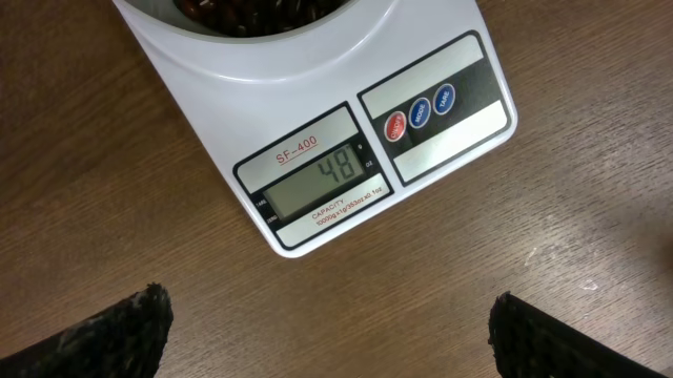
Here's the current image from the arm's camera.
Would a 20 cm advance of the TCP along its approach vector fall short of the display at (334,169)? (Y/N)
N.
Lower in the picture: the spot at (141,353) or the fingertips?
The spot at (141,353).
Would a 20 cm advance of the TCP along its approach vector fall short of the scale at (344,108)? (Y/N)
N.
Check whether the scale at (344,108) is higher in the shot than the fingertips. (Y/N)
Y.
